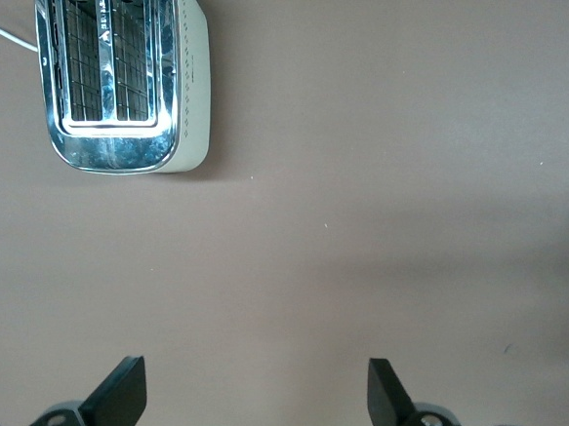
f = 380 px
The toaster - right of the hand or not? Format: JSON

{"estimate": false}

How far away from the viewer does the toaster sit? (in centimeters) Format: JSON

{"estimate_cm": 42.9}

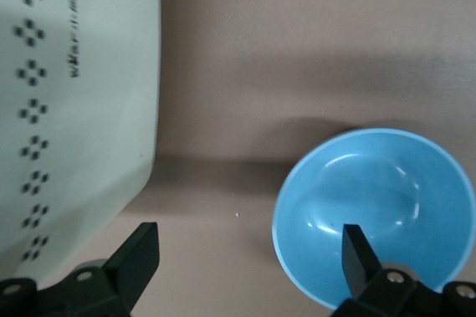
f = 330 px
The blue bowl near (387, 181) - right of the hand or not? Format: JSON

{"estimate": true}

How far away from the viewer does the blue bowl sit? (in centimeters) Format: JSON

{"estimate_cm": 24.9}

